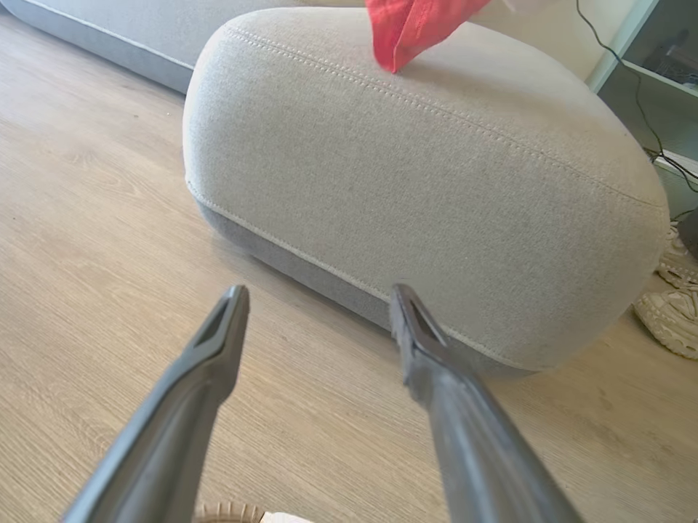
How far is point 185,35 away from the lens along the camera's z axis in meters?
0.791

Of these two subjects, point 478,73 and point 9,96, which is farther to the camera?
point 9,96

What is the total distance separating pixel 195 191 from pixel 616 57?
138.7cm

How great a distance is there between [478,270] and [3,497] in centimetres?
50.7

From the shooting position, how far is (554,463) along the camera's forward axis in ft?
1.628

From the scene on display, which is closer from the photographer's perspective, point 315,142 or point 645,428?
point 315,142

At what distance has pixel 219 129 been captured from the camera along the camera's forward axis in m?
0.416

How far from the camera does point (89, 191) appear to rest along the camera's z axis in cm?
60.7

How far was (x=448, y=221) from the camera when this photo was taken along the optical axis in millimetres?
375

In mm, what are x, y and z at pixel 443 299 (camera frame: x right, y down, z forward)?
(109, 44, 421)

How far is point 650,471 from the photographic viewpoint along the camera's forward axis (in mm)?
533

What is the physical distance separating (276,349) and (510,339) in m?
0.299

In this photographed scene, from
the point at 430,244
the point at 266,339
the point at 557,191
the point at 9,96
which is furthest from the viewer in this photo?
the point at 9,96

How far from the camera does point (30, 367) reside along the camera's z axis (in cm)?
38.0

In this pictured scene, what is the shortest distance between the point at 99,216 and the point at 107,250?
0.291 ft

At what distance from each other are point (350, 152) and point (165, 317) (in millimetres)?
337

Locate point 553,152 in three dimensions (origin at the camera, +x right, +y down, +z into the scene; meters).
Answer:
(0.193, -0.103, 0.340)

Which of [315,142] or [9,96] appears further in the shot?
[9,96]

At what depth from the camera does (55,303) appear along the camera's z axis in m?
0.441

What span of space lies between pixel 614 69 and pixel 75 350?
163.1 centimetres

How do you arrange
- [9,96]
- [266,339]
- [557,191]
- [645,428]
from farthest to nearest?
[9,96] → [645,428] → [266,339] → [557,191]

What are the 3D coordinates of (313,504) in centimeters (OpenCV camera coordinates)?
(-3.8, 25.7, 37.7)

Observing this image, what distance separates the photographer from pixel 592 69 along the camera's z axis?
1.256 meters
